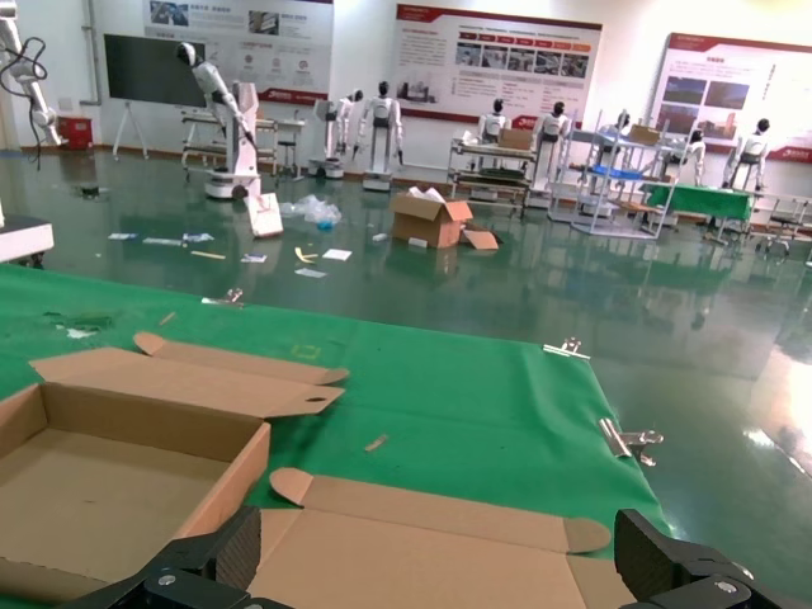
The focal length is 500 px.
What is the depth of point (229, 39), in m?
6.988
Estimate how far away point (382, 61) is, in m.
6.951
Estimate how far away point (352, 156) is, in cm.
729.6
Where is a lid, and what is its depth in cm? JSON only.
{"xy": [154, 345], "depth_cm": 69.8}
